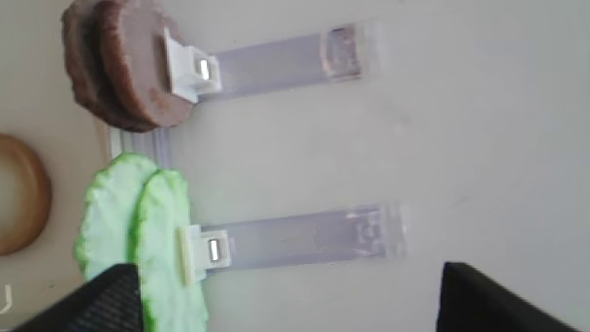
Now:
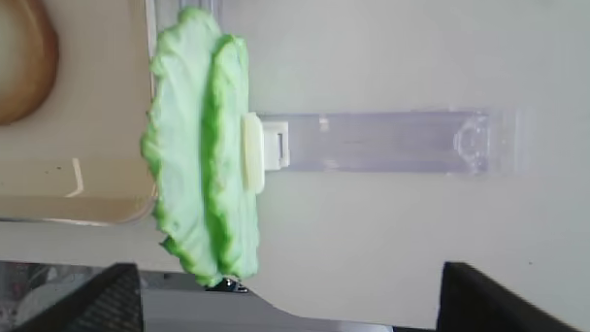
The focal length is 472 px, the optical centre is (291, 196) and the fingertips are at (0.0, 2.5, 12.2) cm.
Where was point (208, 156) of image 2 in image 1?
[132, 256]
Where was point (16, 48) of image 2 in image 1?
[18, 193]
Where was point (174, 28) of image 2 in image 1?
[104, 169]
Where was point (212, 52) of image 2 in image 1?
[143, 183]
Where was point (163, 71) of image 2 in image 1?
[92, 198]
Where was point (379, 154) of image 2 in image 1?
[300, 249]
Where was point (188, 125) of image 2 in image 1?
[116, 235]
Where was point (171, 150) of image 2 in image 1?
[97, 253]
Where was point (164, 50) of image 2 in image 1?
[95, 185]
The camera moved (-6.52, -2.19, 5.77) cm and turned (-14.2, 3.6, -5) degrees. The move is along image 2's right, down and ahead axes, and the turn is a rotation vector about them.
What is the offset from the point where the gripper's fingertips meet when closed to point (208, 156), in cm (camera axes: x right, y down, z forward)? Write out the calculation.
In image 1: (132, 256)
Lens distortion: small
Without the rotation = (132, 256) rotated by (14.2, -3.6, 5) degrees = (98, 123)
Disparity in x = 98 - 208 = -110 px
Pixels from centre = 98 - 291 = -193 px
Depth = (focal length * move right - pixels from centre * move ahead) / disparity = (472 * (-6.52) - (-193) * 5.77) / (-110) = (-3077.44 - (-1113.61)) / (-110) = -1963.83 / (-110) = 17.9 cm
Right of the camera = (x - centre x) * depth / focal length = (208 - 291) * 17.9 / 472 = -3.1 cm
Down from the camera = (y - centre y) * depth / focal length = (156 - 196) * 17.9 / 472 = -1.5 cm
From the fingertips = (right, down, depth) - fingertips = (-3.1, -1.5, 17.9) - (0.0, 2.5, 12.2) = (-3.1, -4.0, 5.7) cm
Is that point where the fingertips would close? no
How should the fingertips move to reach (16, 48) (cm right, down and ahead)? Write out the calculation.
In image 1: (18, 193)
Lens distortion: small
Without the rotation = (18, 193) rotated by (14.2, -3.6, 5) degrees = (-29, 43)
Disparity in x = -29 - 16 = -45 px
Pixels from centre = -29 - 291 = -320 px
Depth = (focal length * move right - pixels from centre * move ahead) / disparity = (472 * (-6.52) - (-320) * 5.77) / (-45) = (-3077.44 - (-1846.4)) / (-45) = -1231.04 / (-45) = 27.4 cm
Right of the camera ≈ -15.8 cm
Down from the camera ≈ -8.5 cm
From the fingertips = (right, down, depth) - fingertips = (-15.8, -8.5, 27.4) - (0.0, 2.5, 12.2) = (-15.8, -11.0, 15.2) cm
Is that point where the fingertips would close? no
